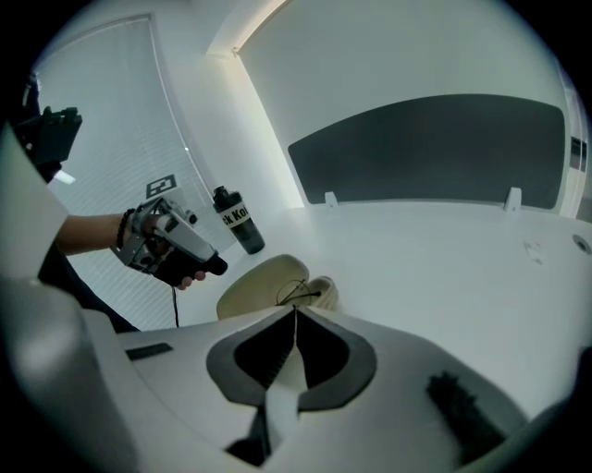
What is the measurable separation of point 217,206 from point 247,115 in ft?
1.836

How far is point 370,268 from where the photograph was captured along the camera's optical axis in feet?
0.697

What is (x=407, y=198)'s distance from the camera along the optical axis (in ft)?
1.010

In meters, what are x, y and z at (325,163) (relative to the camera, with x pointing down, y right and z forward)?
(-0.225, 0.084, 0.399)

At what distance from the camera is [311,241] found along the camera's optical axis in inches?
13.82

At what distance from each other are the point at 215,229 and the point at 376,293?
0.629 m

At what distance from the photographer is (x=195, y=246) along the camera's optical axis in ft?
0.508

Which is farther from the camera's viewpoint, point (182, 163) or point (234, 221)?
point (182, 163)

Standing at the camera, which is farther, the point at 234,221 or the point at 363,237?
the point at 234,221

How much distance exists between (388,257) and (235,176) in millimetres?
642

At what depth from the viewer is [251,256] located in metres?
0.414

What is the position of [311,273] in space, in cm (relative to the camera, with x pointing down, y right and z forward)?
(7.3, 2.5, 25.8)

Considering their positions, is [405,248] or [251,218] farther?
[251,218]

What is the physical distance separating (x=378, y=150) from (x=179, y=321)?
26.60 inches

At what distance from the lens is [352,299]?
7.14 inches

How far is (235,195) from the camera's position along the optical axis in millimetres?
345

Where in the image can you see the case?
(260, 285)

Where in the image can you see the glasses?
(298,293)

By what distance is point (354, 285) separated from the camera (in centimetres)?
19.8
